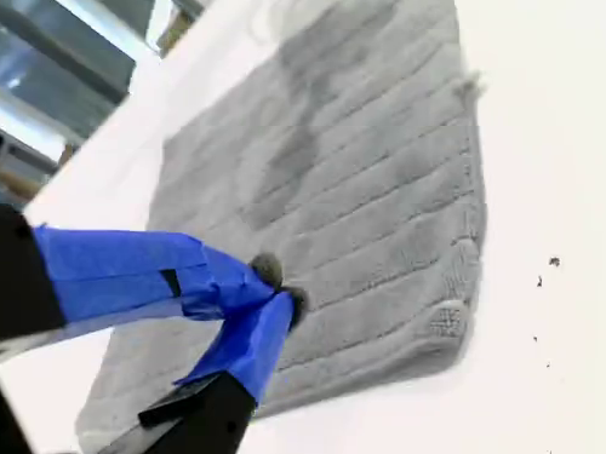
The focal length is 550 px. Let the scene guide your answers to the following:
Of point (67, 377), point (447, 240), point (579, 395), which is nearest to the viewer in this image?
point (579, 395)

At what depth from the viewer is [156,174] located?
46.3cm

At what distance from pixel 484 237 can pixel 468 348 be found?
43 mm

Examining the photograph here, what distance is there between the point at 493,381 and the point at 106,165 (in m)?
0.48

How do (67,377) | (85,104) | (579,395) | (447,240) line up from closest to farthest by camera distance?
(579,395), (447,240), (67,377), (85,104)

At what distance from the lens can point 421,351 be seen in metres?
0.20

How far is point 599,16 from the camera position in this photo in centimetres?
21.3

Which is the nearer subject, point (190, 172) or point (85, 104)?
point (190, 172)

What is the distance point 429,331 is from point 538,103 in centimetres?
10.2

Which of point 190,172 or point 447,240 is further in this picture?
point 190,172

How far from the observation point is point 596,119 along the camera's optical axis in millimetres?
196

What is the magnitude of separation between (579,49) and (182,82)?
1.250 feet

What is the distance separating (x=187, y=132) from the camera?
0.46 meters

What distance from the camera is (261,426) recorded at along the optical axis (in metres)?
0.25

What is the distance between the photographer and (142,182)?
480mm

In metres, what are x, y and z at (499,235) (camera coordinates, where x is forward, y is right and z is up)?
(0.205, 0.075, -0.003)

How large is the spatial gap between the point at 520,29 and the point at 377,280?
127mm

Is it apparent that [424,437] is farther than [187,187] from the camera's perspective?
No

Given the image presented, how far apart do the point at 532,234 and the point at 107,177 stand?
1.483 feet

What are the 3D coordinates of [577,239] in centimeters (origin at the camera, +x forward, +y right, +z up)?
(18.2, 9.3, -0.4)

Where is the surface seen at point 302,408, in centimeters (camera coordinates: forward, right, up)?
(24.0, 0.0, -8.0)

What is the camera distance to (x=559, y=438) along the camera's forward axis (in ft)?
0.53

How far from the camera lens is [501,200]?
0.21 metres
